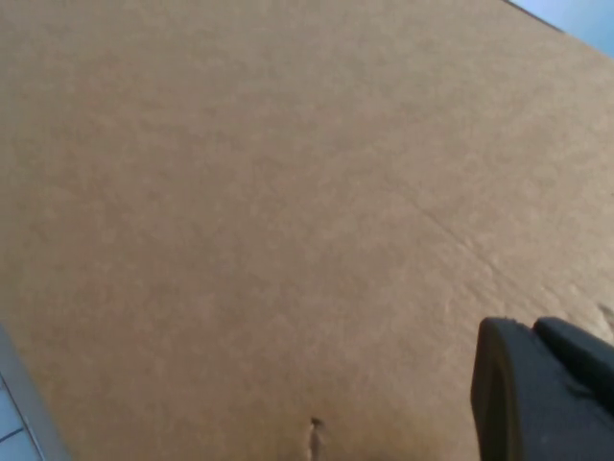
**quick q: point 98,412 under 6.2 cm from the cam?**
no

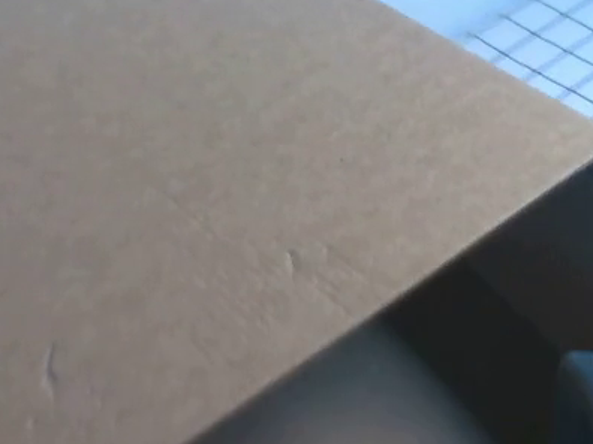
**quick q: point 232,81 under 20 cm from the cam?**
no

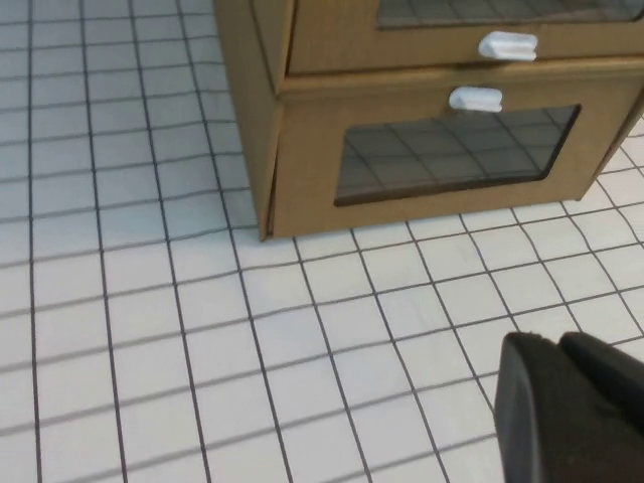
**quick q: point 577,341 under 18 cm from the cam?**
yes

